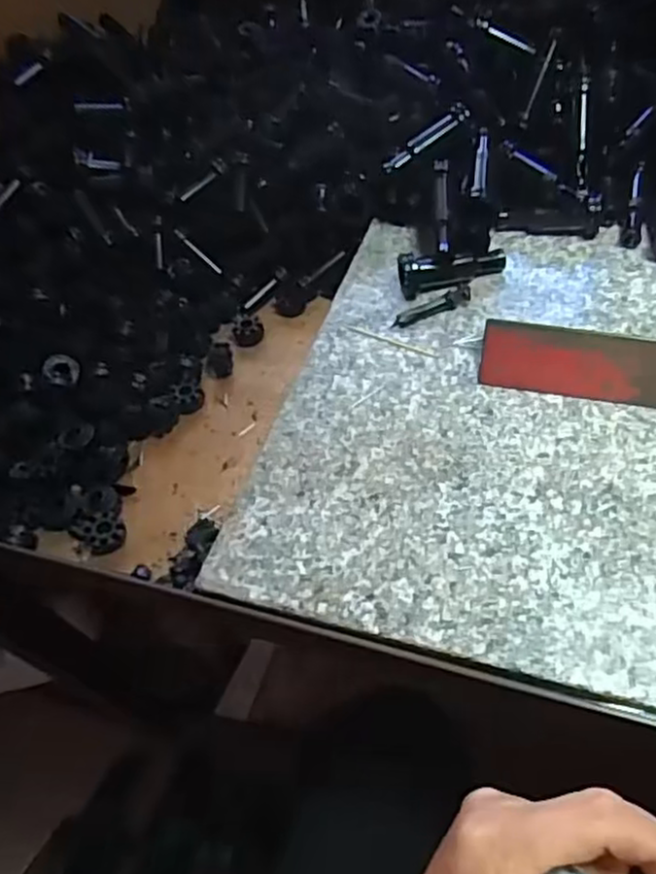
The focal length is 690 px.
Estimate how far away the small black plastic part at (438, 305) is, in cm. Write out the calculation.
Endpoints: (393, 326), (471, 288)
True span ≈ 5.2 cm
Span in pixels = √((471 − 393)² + (326 − 288)²) = 87 px
Distance from the camera = focal length × true span ÷ span in pixels = 690 × 5.2 ÷ 87 = 41.2 cm
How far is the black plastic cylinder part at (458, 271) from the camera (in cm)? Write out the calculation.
Endpoints: (397, 272), (506, 267)
True span ≈ 6.6 cm
Span in pixels = √((506 − 397)² + (272 − 267)²) = 109 px
Distance from the camera = focal length × true span ÷ span in pixels = 690 × 6.6 ÷ 109 = 41.8 cm
